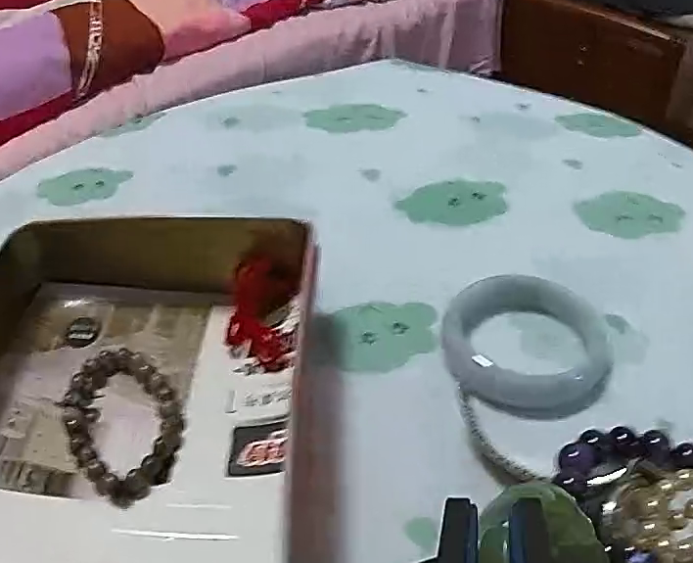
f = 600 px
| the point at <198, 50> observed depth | 100.9 centimetres |
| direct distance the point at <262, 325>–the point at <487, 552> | 15.8 centimetres |
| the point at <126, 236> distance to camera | 26.2 centimetres |
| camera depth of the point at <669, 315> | 26.5 centimetres |
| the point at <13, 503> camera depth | 18.9 centimetres |
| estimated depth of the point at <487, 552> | 11.5 centimetres |
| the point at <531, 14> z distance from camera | 149.5 centimetres |
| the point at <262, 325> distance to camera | 25.5 centimetres |
